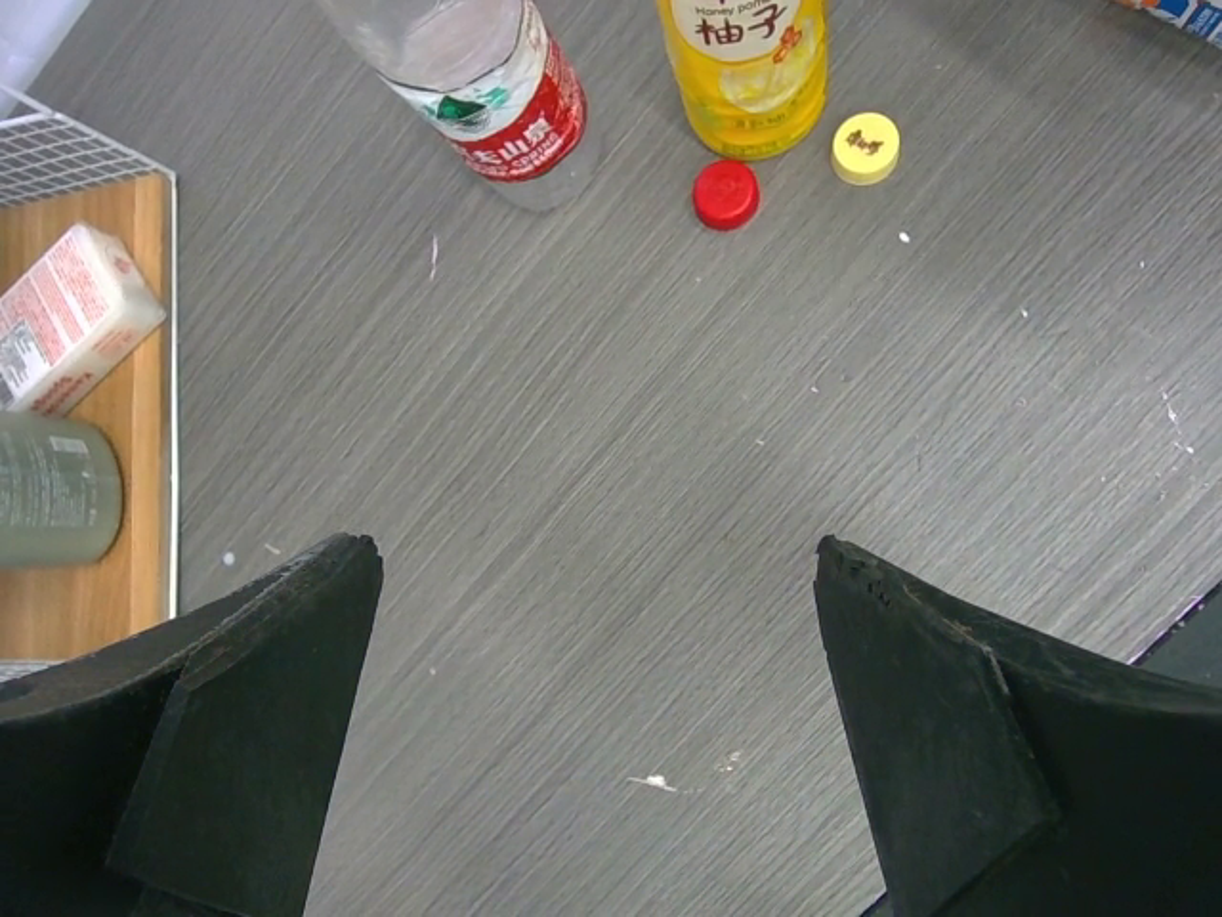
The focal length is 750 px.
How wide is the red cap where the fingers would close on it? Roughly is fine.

0.03 m

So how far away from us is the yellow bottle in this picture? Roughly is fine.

0.28 m

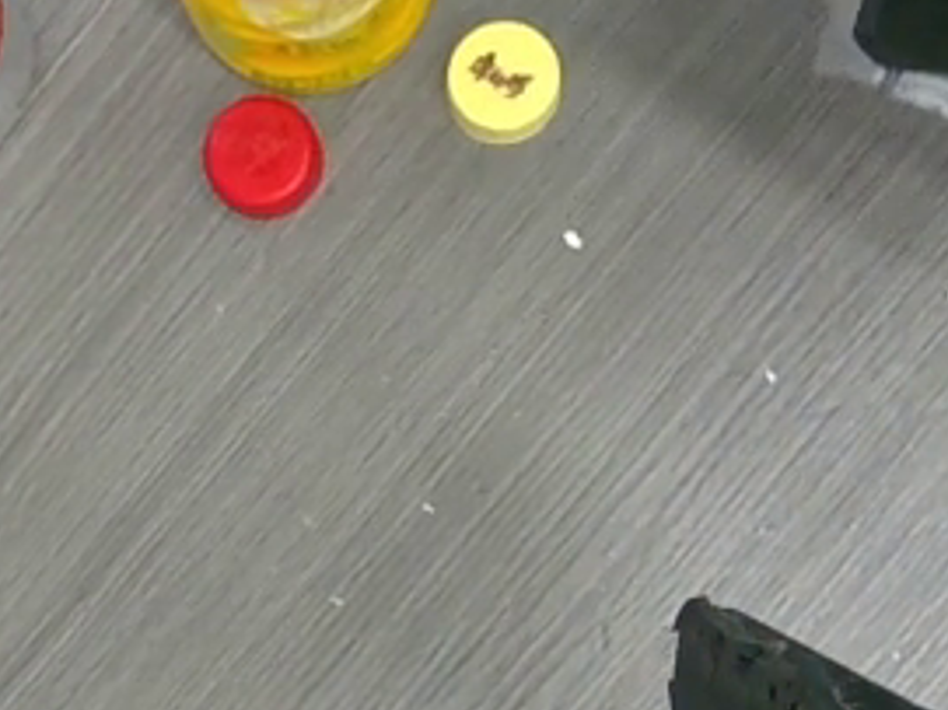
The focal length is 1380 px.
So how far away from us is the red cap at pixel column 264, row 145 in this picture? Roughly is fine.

0.36 m

